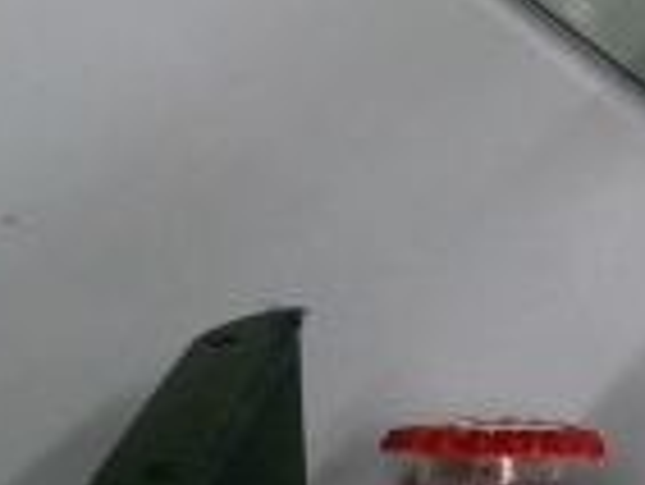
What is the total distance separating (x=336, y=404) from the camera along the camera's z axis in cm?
12.3

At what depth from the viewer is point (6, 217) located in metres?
0.133

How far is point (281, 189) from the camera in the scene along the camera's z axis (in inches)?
5.34

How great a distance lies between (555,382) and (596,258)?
1.9 centimetres

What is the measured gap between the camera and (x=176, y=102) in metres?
0.141

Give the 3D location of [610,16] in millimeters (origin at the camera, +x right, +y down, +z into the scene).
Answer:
(43, -34, 146)

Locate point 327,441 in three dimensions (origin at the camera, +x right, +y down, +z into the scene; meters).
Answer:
(0.001, 0.024, 0.121)

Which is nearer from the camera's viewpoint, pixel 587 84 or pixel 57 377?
pixel 57 377

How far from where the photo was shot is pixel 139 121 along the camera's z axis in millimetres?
140

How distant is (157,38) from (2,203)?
0.032 meters

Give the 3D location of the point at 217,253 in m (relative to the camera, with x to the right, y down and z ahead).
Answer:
(-0.013, 0.002, 0.131)

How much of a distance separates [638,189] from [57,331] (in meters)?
0.079

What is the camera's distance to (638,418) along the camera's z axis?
0.403 feet

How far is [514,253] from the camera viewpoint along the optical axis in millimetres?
132

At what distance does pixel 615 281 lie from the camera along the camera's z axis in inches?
5.16

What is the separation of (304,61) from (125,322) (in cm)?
4.5

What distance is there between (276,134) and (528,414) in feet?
0.167

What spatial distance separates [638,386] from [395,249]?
0.037 metres

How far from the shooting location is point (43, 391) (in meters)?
0.123
